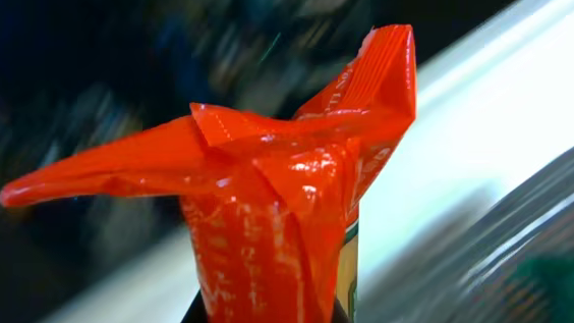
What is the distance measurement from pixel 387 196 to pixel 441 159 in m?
0.090

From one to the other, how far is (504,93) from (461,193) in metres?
0.152

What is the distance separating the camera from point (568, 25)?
45.5 cm

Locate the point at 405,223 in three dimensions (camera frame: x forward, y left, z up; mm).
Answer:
(402, -142, -75)

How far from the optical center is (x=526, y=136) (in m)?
0.464

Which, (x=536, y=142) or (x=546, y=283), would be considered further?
(x=536, y=142)

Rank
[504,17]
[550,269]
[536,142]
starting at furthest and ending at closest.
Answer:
[536,142] → [504,17] → [550,269]

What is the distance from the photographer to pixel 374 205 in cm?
41.5

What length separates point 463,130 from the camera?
44.0 cm

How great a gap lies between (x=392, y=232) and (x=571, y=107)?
335 mm

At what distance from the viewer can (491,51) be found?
16.66 inches

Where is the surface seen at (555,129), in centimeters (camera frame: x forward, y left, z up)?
(47.6, -37.6, 4.4)

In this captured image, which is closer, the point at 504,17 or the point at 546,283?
the point at 546,283

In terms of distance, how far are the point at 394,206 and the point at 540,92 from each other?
26.9cm

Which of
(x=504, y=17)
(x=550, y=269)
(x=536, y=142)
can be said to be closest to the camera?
(x=550, y=269)

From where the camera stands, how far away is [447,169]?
43.6cm

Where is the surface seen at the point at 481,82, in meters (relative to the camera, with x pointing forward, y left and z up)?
(0.429, -0.248, 0.101)

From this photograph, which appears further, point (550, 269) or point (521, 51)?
point (521, 51)

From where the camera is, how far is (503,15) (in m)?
0.420

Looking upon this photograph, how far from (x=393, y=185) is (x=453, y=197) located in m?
0.073

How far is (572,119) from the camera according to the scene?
48.4 cm

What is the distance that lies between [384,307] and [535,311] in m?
0.192

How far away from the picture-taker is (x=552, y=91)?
472 mm
